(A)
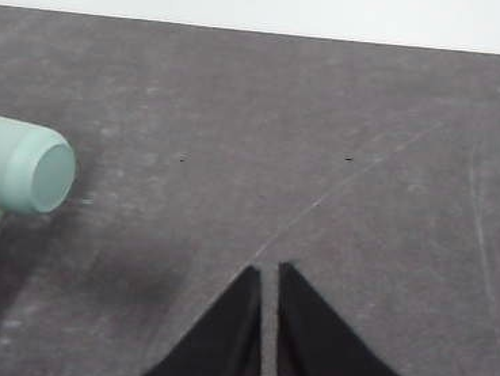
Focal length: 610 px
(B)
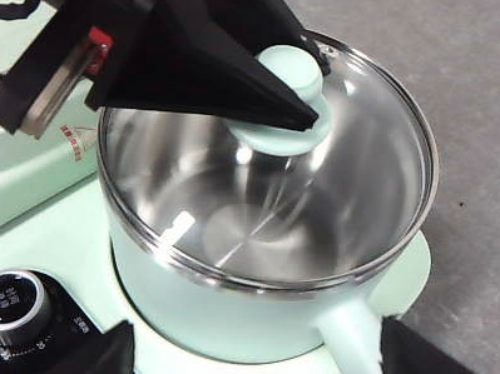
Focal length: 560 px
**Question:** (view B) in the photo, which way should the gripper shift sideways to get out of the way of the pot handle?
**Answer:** left

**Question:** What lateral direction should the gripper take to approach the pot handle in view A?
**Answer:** left

